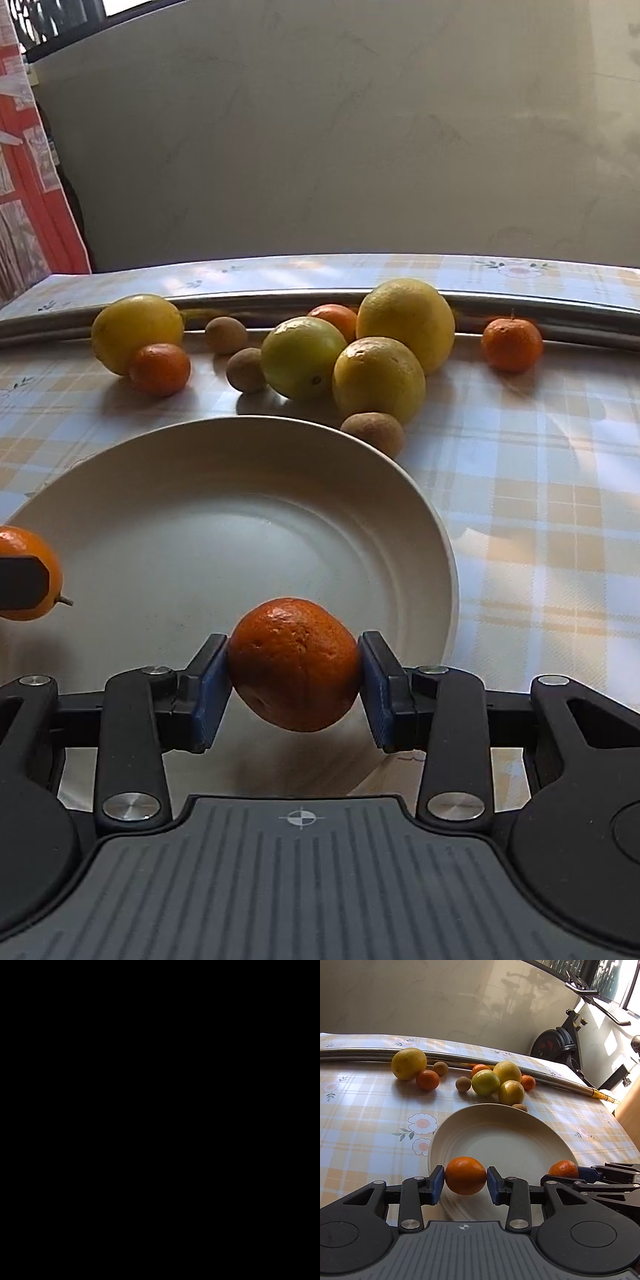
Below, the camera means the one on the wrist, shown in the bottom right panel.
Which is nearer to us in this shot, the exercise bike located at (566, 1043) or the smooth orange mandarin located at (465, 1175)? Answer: the smooth orange mandarin
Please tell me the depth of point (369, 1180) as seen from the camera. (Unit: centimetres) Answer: 15.6 centimetres
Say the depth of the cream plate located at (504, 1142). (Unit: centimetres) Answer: 25.1 centimetres
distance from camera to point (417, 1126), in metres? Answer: 0.229 metres
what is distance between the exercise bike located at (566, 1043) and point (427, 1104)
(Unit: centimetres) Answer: 120.8 centimetres
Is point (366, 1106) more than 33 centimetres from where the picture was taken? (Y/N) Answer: N
